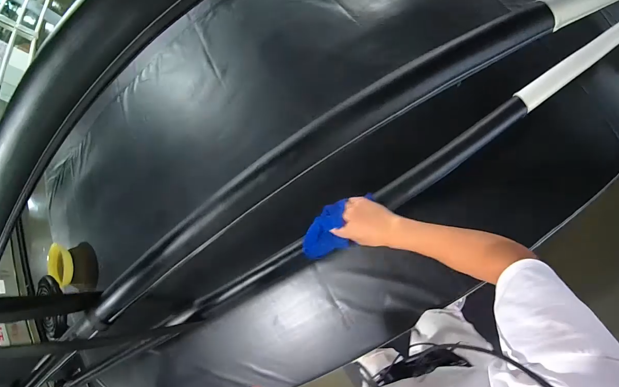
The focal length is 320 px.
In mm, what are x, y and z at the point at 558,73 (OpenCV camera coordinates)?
(591, -316, 557)

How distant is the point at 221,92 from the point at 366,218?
1.057m

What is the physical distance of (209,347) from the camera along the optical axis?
3.721 ft

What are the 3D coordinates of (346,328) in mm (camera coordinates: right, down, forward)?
(124, 469, 1032)

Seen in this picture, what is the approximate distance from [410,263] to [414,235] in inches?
20.03

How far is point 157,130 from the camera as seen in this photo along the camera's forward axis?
1.413 metres

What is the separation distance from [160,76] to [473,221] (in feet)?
6.384

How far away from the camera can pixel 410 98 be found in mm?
369

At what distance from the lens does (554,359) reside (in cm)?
18.6

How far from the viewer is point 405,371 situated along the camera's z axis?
0.519m

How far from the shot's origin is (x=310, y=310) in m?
1.096

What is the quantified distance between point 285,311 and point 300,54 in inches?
40.20

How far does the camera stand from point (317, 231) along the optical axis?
630 millimetres

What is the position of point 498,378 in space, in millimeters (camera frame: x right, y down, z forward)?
(182, 180, 231)

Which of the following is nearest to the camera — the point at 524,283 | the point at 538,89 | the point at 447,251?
the point at 524,283

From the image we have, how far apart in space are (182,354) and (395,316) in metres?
0.905

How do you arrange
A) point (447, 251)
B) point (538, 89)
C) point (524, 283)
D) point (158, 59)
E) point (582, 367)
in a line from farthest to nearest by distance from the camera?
point (158, 59), point (538, 89), point (447, 251), point (524, 283), point (582, 367)

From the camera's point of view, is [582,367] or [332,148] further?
[332,148]

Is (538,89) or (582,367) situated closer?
(582,367)

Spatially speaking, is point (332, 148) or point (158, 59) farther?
point (158, 59)

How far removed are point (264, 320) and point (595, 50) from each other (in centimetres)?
142.3

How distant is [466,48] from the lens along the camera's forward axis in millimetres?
354

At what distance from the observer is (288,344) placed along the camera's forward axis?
1080mm
